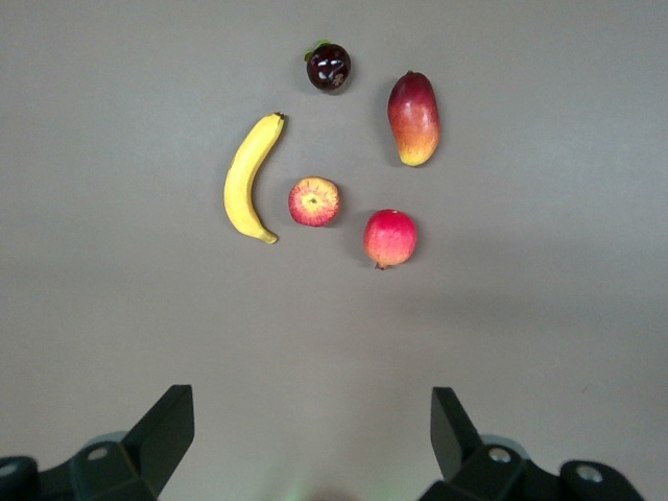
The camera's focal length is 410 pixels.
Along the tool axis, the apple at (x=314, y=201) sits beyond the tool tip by 405 mm.
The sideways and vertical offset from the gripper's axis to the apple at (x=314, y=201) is 22 mm left and 100 mm up.
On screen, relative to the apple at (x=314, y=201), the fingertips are lower.
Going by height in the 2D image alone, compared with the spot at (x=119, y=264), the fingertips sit lower.
